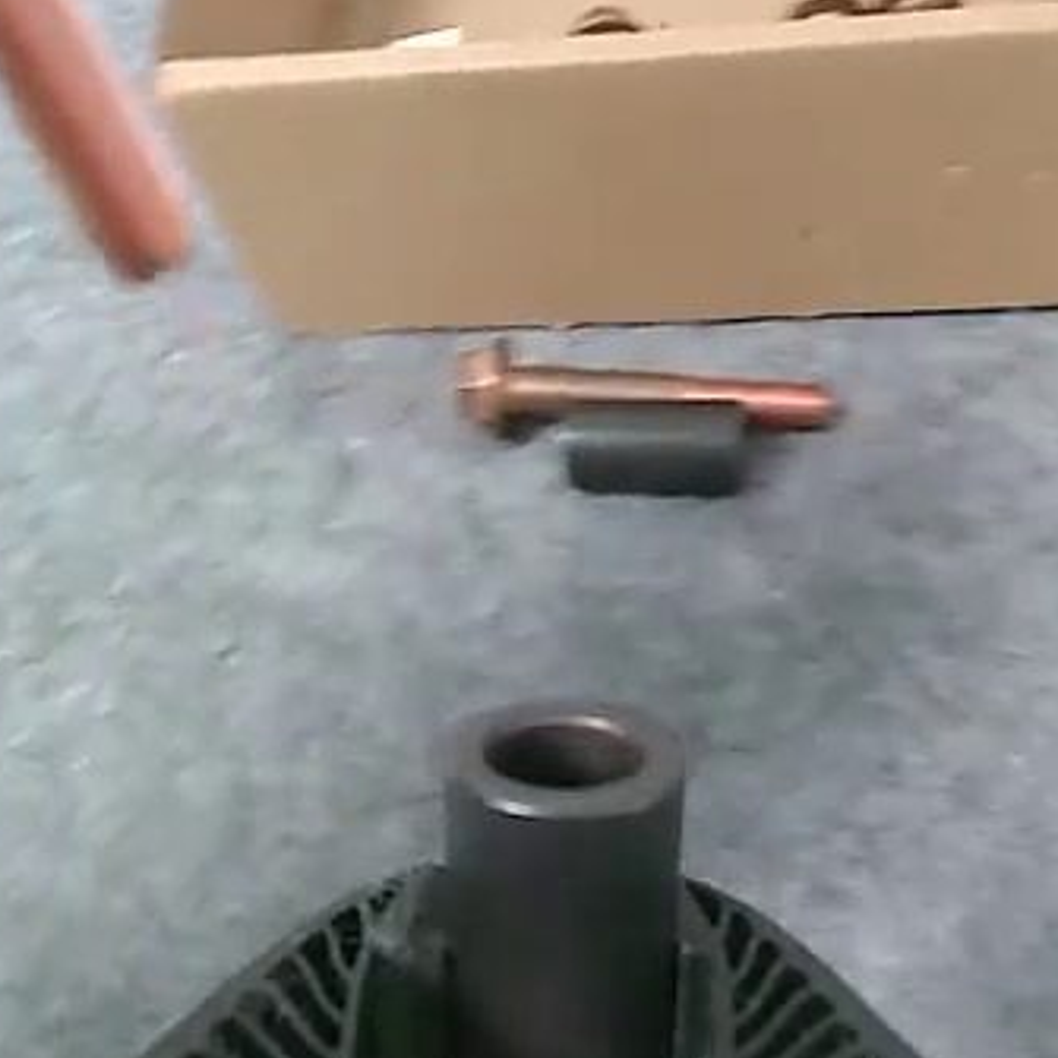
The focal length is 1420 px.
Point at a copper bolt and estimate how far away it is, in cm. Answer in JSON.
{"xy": [500, 393], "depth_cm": 28.5}
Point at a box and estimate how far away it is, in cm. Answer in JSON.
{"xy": [415, 156], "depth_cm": 27.1}
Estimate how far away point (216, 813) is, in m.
0.263
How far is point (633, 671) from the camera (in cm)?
26.6
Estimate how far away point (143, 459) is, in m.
0.307
